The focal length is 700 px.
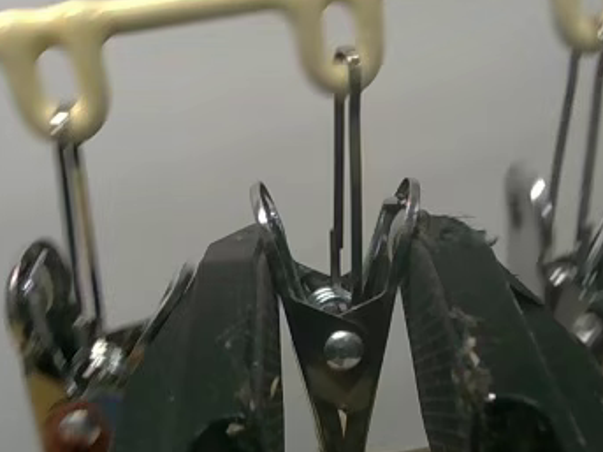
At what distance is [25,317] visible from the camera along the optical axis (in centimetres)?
10.4

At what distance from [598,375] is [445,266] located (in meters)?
0.022

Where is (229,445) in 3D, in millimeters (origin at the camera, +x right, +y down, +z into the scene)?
(-7, 21, 66)

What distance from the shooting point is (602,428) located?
0.209 ft

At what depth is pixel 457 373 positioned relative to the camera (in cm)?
7.0

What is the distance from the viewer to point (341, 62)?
0.127m

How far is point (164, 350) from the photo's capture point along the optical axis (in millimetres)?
74

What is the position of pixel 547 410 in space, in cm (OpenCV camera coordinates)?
(2.3, 1.7, 6.4)

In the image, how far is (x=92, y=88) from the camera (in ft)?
0.393

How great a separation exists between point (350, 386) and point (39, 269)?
2.08 inches

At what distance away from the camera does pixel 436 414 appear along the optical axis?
0.260ft

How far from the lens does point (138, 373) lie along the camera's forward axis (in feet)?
0.237

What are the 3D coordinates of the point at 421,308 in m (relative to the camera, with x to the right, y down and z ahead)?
(0.015, 0.010, 0.088)

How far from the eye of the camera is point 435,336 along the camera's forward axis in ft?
0.261
